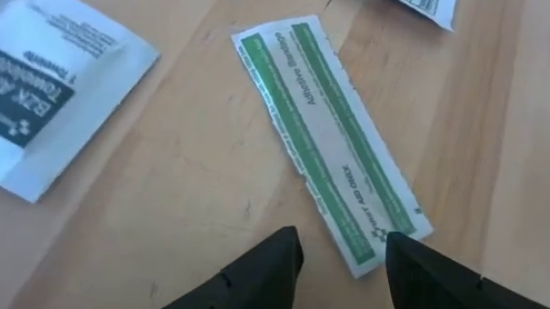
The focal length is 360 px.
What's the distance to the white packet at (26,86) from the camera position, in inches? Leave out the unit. 3.4
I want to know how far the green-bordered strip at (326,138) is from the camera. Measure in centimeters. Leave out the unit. 9.6
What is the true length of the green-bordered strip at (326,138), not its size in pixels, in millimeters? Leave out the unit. 69
